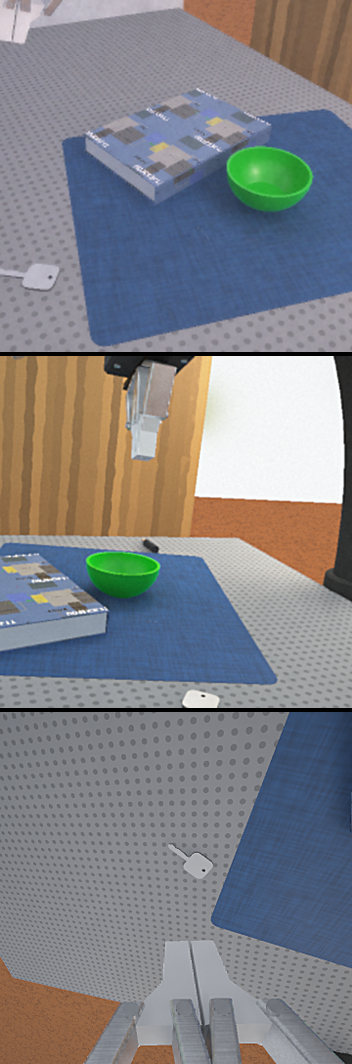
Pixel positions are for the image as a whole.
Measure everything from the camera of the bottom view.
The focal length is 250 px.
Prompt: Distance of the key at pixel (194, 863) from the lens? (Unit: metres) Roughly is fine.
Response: 0.30

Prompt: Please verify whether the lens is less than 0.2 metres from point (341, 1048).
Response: Nope.

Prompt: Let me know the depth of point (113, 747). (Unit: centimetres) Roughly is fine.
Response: 25

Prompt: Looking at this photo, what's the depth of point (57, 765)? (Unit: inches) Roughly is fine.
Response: 11

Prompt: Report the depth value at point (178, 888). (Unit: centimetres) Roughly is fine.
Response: 32

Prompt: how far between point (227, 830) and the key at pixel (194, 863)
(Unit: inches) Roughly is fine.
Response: 2

